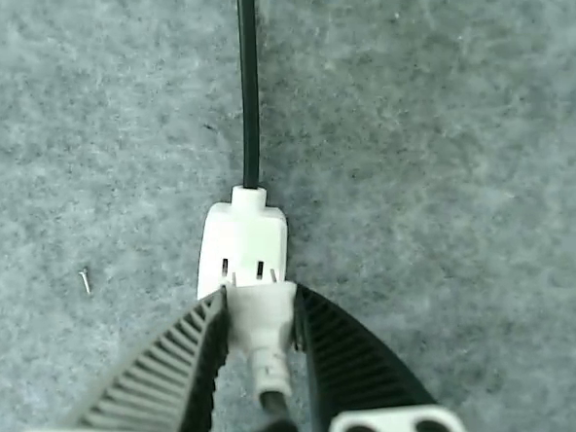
Question: Which is closer: the white outlet socket seen at [245, 232], the white two-prong plug seen at [264, 313]?
A. the white outlet socket
B. the white two-prong plug
Answer: B. the white two-prong plug

Question: Tell which is farther away: point [557, 243] or point [236, 199].
A. point [236, 199]
B. point [557, 243]
Answer: B. point [557, 243]

Question: Please tell me the depth of point [494, 36] as seen from the camera.
A. 75 mm
B. 153 mm
Answer: B. 153 mm

Question: Could you estimate how far point [360, 246] is from the camera?
A. 528 mm
B. 98 mm
C. 171 mm
D. 301 mm
Answer: C. 171 mm

Question: how far away is point [70, 162] from the camera in this shot
A. 154 mm
B. 78 mm
C. 40 mm
Answer: A. 154 mm

Question: How far is point [540, 401] from where the picture was taken?
A. 357 mm
B. 199 mm
Answer: B. 199 mm

Question: what's the real distance the white outlet socket seen at [245, 232] to point [557, 243]
A. 125 mm
B. 88 mm
Answer: A. 125 mm

Question: Give an estimate of the distance between the white two-prong plug seen at [264, 313] and point [360, 246].
A. 108 mm
B. 338 mm
C. 61 mm
D. 191 mm
Answer: C. 61 mm

